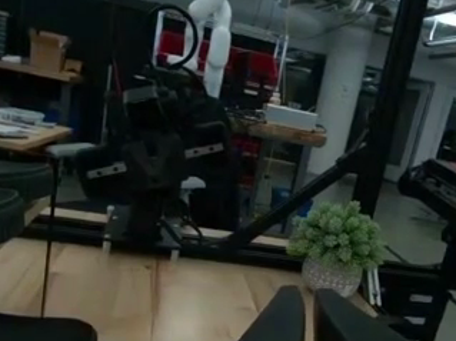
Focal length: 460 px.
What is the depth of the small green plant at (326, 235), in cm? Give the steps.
Actual size ≈ 13.5 cm
Opposite edges: (292, 235), (379, 235)
Size in the image = 379 - 292 = 87 px
Distance = focal length * actual size / size in the image = 460 * 13.5 / 87 = 71.4 cm
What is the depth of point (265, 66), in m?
4.405
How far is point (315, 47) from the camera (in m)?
4.738
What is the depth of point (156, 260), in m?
0.749
